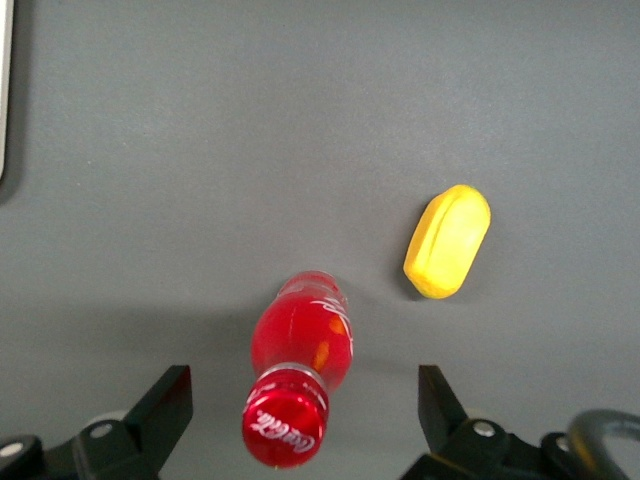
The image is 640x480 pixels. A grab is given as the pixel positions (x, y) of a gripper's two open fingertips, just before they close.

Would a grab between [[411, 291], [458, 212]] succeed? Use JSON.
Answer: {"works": false, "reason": "finger_hits_object"}

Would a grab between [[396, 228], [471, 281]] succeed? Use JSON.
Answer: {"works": true}

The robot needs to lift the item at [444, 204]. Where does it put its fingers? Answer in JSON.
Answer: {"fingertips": [[433, 181], [464, 288]]}

